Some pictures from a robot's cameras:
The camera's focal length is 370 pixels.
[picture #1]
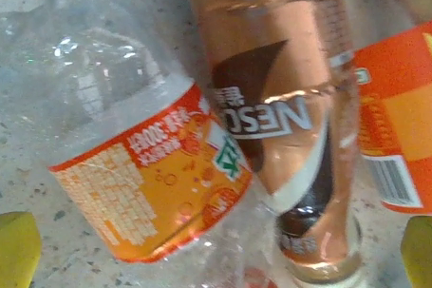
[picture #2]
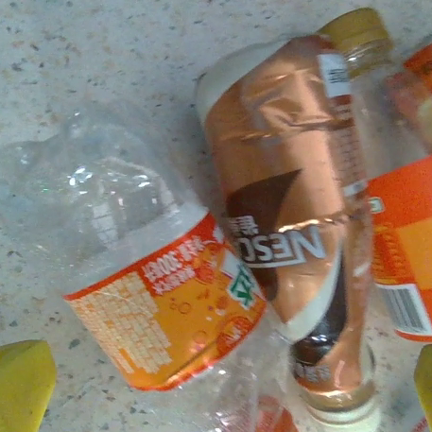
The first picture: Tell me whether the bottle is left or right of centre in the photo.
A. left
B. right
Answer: A. left
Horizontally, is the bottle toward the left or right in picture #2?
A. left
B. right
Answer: A. left
